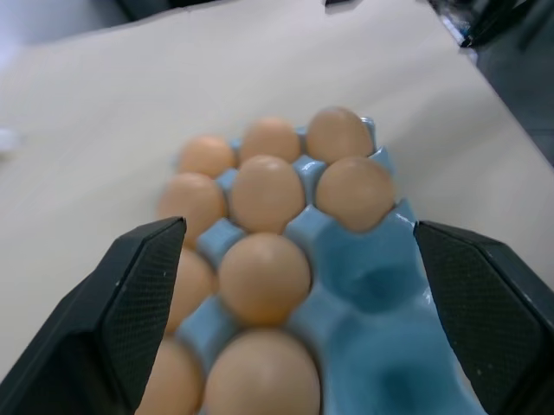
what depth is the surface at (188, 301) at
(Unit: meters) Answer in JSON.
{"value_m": 0.151}
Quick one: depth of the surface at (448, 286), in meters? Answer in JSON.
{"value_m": 0.084}
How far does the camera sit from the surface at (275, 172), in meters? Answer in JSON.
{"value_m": 0.189}
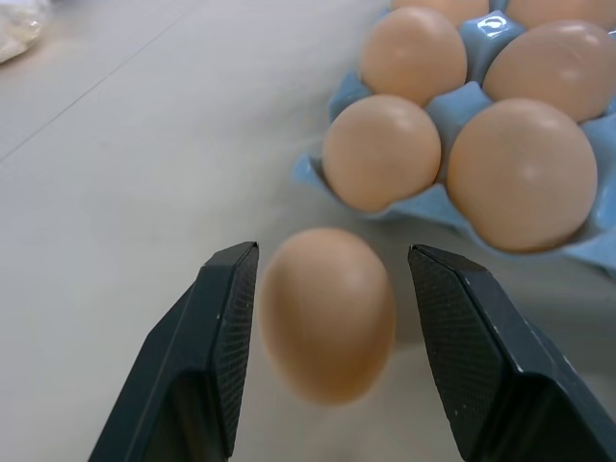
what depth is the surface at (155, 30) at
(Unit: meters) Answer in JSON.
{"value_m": 0.311}
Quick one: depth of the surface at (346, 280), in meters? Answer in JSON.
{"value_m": 0.091}
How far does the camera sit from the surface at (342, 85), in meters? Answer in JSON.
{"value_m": 0.149}
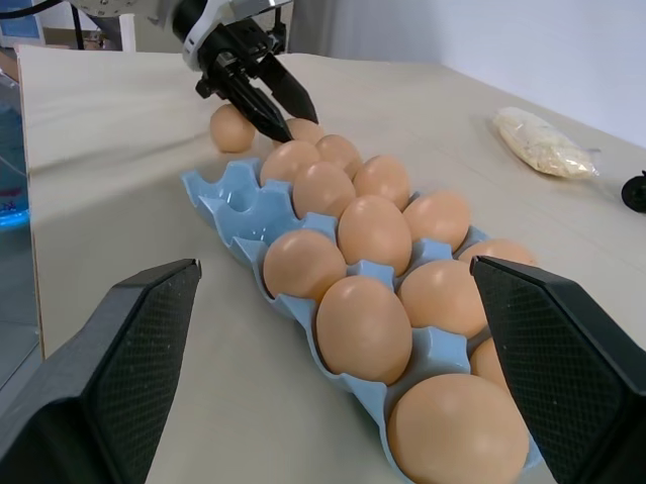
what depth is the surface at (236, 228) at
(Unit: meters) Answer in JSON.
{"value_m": 0.247}
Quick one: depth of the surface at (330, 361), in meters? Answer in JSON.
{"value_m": 0.175}
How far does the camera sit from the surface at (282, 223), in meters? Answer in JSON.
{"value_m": 0.253}
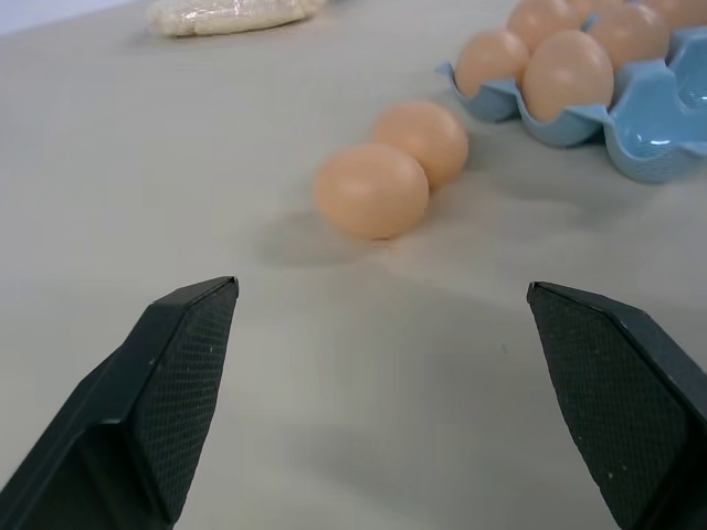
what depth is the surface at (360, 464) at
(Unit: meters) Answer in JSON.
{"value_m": 0.116}
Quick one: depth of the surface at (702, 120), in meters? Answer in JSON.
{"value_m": 0.191}
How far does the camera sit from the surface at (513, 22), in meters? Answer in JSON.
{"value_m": 0.249}
